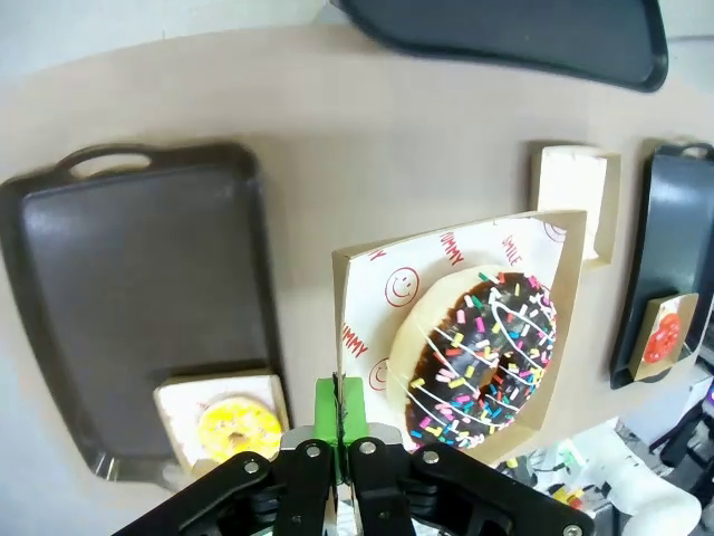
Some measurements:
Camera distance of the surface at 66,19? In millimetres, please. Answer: 262 mm.
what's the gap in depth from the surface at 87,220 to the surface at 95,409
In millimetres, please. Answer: 67 mm.
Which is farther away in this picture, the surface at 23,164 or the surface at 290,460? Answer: The surface at 23,164.
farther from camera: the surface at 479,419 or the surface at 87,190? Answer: The surface at 87,190.
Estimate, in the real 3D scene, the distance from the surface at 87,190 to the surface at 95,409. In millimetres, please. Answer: 258 mm.
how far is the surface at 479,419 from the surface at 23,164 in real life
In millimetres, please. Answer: 439 mm.
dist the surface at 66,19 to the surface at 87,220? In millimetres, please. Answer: 207 mm.
